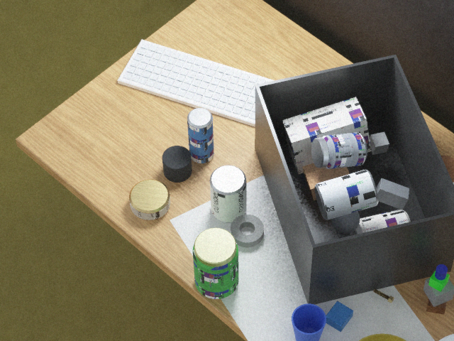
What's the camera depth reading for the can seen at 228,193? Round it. 2.6 meters.
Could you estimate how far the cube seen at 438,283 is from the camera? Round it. 2.4 meters.
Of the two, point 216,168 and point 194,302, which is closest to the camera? Point 216,168.
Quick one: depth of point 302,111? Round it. 2.7 meters.
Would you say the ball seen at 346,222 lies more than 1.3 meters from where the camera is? Yes.
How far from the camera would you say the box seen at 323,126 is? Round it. 2.6 meters.
